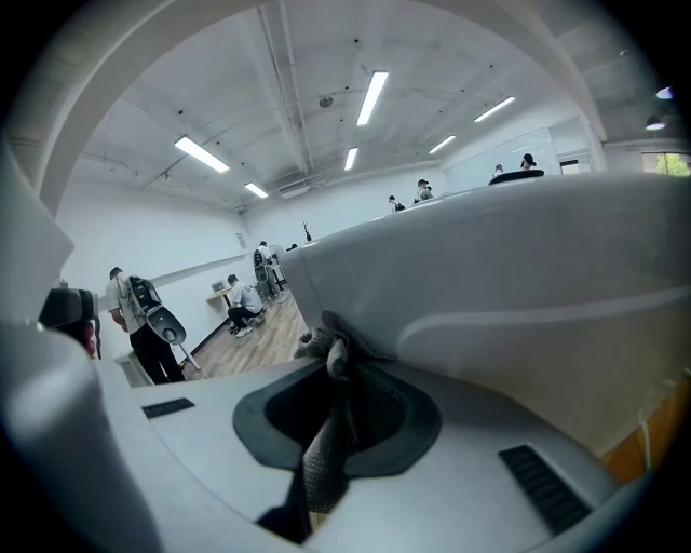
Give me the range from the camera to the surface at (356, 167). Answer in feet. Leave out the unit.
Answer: 15.5
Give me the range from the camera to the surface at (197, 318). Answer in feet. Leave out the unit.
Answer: 8.4
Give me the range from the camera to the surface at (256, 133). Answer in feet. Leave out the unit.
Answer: 7.7
